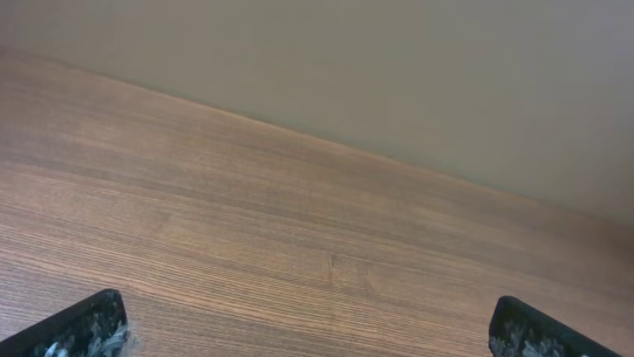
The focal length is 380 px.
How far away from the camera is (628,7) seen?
54.9cm

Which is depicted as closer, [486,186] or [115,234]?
[115,234]

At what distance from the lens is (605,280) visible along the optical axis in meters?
0.528

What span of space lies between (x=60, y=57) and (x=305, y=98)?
14.93 inches

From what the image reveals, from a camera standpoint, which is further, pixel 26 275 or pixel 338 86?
pixel 338 86

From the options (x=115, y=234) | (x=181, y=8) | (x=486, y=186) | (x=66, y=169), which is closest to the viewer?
(x=115, y=234)

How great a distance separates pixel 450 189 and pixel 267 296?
40.8 cm

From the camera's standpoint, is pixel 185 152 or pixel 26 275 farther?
pixel 185 152

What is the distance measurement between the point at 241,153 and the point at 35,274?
0.279 meters

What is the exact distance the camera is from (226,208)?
1.309 feet

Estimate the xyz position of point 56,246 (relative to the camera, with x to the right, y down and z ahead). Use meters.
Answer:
(-0.204, 0.053, 0.294)

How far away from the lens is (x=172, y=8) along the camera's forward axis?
1.771 ft

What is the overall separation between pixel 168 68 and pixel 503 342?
0.600 meters

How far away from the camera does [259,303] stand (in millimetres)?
310

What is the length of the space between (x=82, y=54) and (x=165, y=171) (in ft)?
0.985

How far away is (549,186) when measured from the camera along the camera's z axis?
0.700 m

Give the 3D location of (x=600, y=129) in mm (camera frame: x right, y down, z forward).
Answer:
(482, -84, 643)

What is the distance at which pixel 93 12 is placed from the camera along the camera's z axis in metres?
0.539

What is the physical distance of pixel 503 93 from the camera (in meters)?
0.611

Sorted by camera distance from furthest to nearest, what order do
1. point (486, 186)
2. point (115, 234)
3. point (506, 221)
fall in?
point (486, 186), point (506, 221), point (115, 234)

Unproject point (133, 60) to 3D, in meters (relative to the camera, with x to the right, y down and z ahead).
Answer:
(-0.282, -0.181, 0.574)

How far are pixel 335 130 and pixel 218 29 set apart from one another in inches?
9.43

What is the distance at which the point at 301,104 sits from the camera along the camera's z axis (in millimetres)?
616
